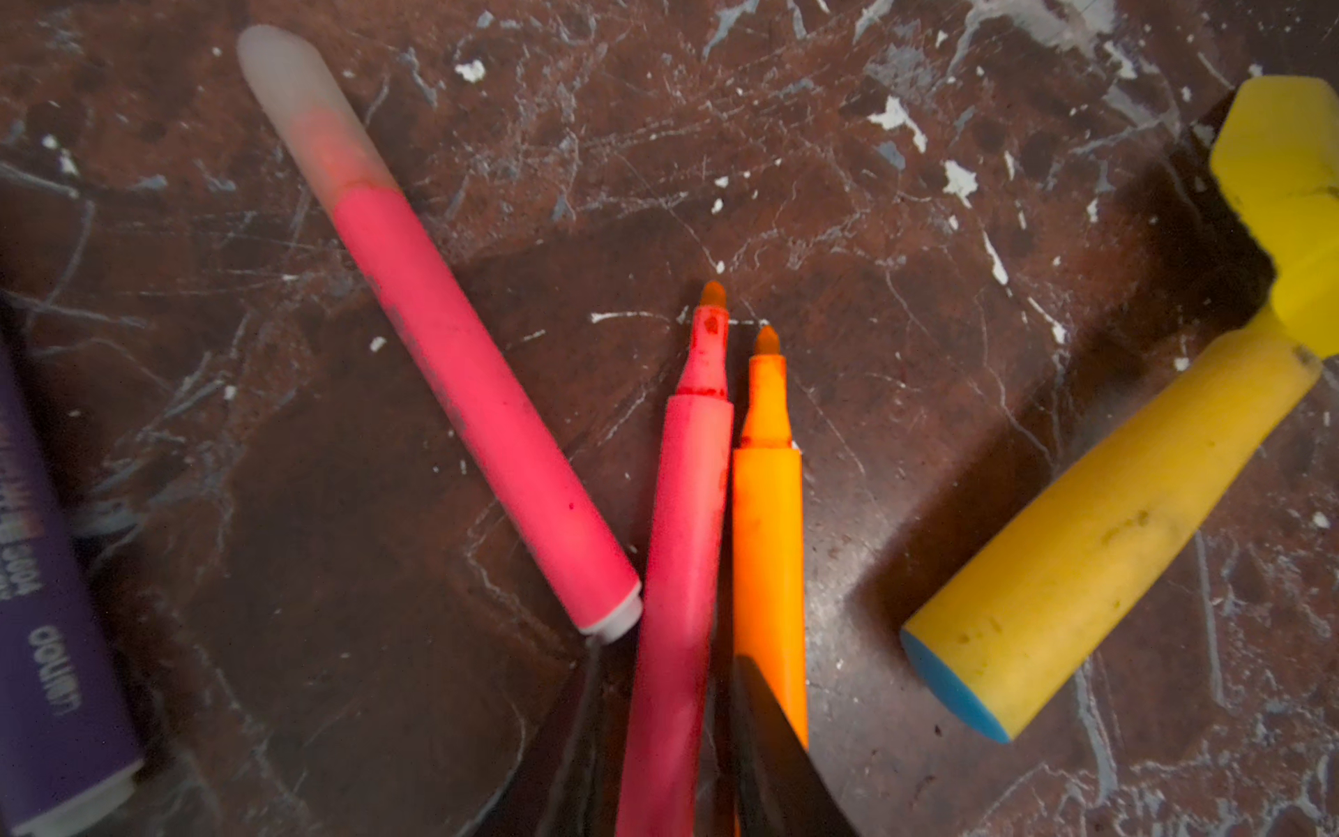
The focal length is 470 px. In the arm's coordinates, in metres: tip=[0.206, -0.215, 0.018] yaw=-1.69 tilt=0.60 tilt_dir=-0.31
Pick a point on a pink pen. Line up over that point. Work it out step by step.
Pink pen: at (687, 542)
Spot straight below the gripper: (663, 688)
Gap right in the picture ≈ 0.005 m
Gap up in the picture ≈ 0.027 m
Picture right, in the arm's axes = (cos(yaw), sin(yaw)) = (cos(-1.69), sin(-1.69)) = (-0.119, -0.993)
Picture up, in the arm's axes = (-sin(yaw), cos(yaw)) = (0.993, -0.119)
Move = gap right * picture right + gap up * picture up = 0.005 * (-0.119, -0.993) + 0.027 * (0.993, -0.119) = (0.026, -0.008) m
Goal = tip + move = (0.206, -0.215) + (0.026, -0.008) = (0.232, -0.223) m
Distance to move = sqrt(0.026^2 + (-0.008)^2) = 0.027 m
Lined up before the move (within 0.02 m)? 0.027 >= 0.02, so no
